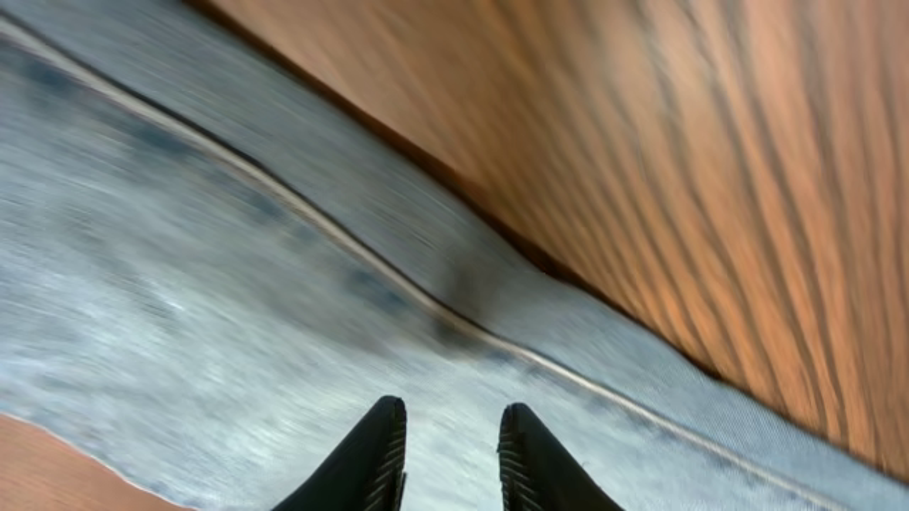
<question>How far would the fingers have to move in a straight line to touch the jeans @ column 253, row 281? Answer in a sentence.</question>
<answer>Measured at the fingertips, my distance to the jeans is 6.0 cm.</answer>
